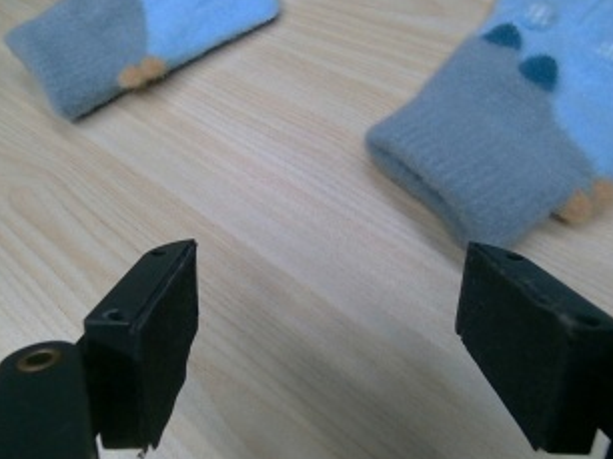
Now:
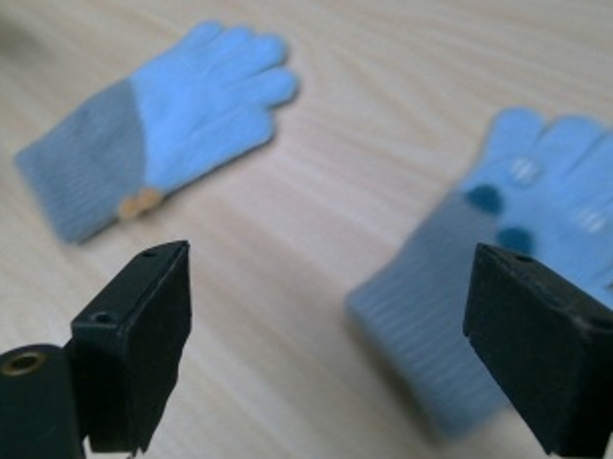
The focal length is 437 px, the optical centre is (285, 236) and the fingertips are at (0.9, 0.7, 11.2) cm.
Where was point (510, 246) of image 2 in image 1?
[534, 80]
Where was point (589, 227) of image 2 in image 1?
[612, 55]
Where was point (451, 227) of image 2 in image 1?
[471, 65]
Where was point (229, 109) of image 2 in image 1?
out of view
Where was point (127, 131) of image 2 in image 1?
[126, 11]
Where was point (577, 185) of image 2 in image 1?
[595, 25]
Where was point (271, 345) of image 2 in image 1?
[287, 195]
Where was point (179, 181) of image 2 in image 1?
[184, 53]
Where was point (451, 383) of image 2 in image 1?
[486, 190]
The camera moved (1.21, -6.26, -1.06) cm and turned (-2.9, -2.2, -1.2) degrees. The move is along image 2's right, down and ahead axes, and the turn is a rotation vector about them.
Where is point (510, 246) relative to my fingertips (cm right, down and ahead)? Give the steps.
Same point in image 1: (534, 80)
Lens distortion: small
Without the rotation = (534, 80) rotated by (2.9, 2.2, 1.2) degrees = (566, 56)
Parallax in y = 56 - 246 = -190 px
Pixels from centre = 56 - 236 = -180 px
Depth = (focal length × move down - pixels from centre × move ahead) / parallax = (437 × (-6.26) - (-180) × (-1.06)) / (-190) = (-2735.62 - 190.8) / (-190) = -2926.42 / (-190) = 15.4 cm
Right of the camera = (x - centre x) × depth / focal length = (510 - 285) × 15.4 / 437 = 7.9 cm
Down from the camera = (y - centre y) × depth / focal length = (246 - 236) × 15.4 / 437 = 0.4 cm
Offset = (right, down, depth) - fingertips = (7.9, 0.4, 15.4) - (0.9, 0.7, 11.2) = (7.0, -0.3, 4.2) cm
Is that point where the fingertips would close? no
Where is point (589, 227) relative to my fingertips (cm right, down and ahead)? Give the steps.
Same point in image 1: (612, 55)
Lens distortion: small
Without the rotation = (612, 55) rotated by (2.9, 2.2, 1.2) degrees = (651, 30)
Parallax in y = 30 - 227 = -197 px
Pixels from centre = 30 - 236 = -206 px
Depth = (focal length × move down - pixels from centre × move ahead) / parallax = (437 × (-6.26) - (-206) × (-1.06)) / (-197) = (-2735.62 - 218.36) / (-197) = -2953.98 / (-197) = 15.0 cm
Right of the camera ≈ 10.6 cm
Down from the camera ≈ -0.3 cm
Offset = (right, down, depth) - fingertips = (10.6, -0.3, 15.0) - (0.9, 0.7, 11.2) = (9.7, -1.0, 3.8) cm
Is that point where the fingertips would close? no
